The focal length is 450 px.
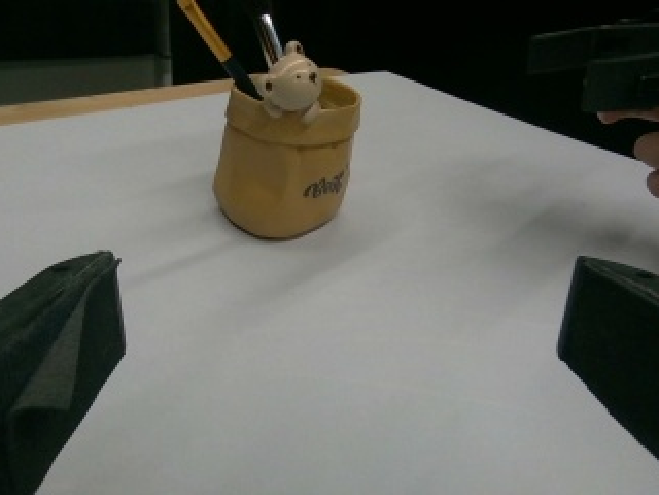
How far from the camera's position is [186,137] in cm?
36.4

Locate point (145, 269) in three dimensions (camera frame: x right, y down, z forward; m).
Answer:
(-0.096, 0.011, 0.224)

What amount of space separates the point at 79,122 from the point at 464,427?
0.359 meters

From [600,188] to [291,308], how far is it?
1.112 feet

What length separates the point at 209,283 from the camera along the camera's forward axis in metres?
0.225

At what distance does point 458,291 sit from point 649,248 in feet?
0.593

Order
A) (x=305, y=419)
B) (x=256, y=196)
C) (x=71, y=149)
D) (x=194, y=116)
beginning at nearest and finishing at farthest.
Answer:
(x=305, y=419) → (x=256, y=196) → (x=71, y=149) → (x=194, y=116)

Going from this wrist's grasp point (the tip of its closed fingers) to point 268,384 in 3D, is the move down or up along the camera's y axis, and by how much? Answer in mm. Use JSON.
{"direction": "down", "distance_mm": 48}

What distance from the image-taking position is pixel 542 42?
1.004 ft

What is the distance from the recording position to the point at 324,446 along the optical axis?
0.164 m

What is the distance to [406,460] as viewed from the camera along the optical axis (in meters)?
0.166

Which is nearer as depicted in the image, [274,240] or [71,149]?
[274,240]

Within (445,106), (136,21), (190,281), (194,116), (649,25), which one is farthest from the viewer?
(136,21)

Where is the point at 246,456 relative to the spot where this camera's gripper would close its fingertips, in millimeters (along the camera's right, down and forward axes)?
(-30, 66, 41)

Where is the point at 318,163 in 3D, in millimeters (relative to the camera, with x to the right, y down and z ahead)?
(-7, -46, 247)

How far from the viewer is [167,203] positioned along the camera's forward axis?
0.279m

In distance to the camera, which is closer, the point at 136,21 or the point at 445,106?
the point at 445,106

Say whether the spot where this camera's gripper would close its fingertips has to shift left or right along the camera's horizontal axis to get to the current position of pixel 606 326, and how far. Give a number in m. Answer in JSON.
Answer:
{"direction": "right", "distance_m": 0.047}

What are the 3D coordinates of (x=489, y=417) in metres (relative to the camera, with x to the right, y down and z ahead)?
(0.066, 0.070, 0.190)

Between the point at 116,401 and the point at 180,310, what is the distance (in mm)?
53

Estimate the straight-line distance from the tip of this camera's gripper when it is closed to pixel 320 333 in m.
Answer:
0.102

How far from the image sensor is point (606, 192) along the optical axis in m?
0.413

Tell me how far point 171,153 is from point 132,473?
251 millimetres

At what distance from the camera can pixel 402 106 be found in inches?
20.98

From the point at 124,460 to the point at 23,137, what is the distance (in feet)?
0.931

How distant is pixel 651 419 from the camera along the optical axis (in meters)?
0.074

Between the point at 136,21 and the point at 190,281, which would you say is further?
the point at 136,21
